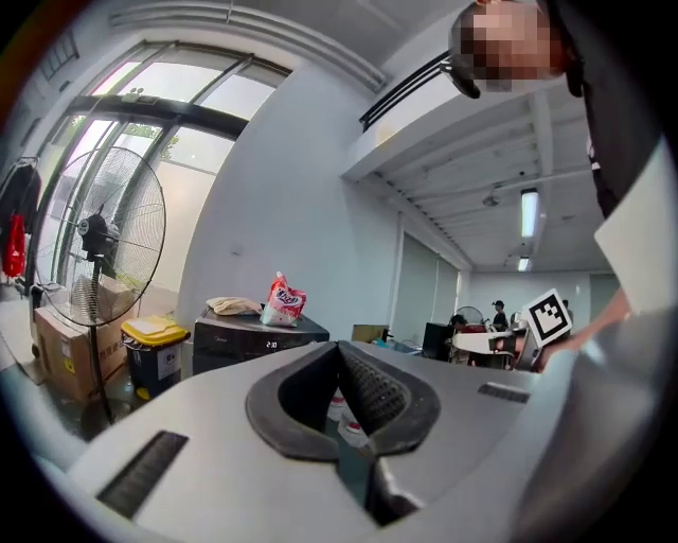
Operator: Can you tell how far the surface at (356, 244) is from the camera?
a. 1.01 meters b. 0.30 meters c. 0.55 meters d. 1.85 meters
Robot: d
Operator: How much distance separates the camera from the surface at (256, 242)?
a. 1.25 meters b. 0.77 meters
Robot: a
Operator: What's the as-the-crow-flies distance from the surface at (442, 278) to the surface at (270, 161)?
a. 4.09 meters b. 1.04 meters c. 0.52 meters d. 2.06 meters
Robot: a
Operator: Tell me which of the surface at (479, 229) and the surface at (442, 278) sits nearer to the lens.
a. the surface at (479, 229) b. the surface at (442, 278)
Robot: a
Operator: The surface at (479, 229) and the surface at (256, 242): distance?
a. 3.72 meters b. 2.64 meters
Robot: a
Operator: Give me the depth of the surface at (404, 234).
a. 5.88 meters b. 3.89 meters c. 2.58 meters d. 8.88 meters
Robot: c
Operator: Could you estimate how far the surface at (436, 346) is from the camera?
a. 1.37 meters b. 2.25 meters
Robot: b
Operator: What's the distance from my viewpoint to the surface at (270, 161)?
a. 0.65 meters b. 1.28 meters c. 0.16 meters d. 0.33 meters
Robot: b
